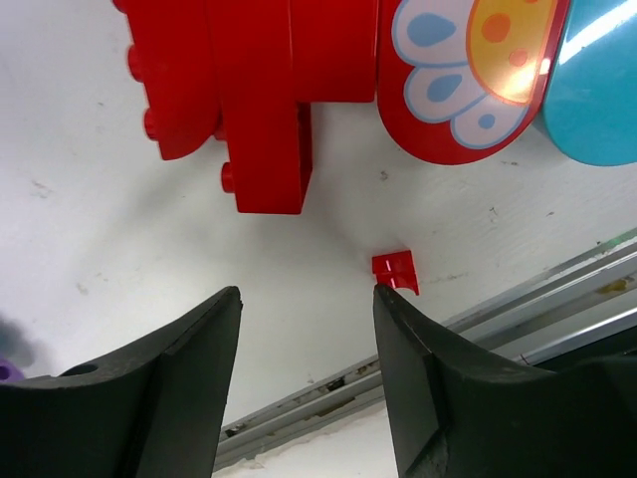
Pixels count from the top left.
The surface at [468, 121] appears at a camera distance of 9 centimetres.
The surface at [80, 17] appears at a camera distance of 12 centimetres.
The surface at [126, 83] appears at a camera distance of 13 centimetres.
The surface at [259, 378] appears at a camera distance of 21 centimetres.
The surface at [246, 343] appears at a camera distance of 20 centimetres.
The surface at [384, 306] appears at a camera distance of 12 centimetres.
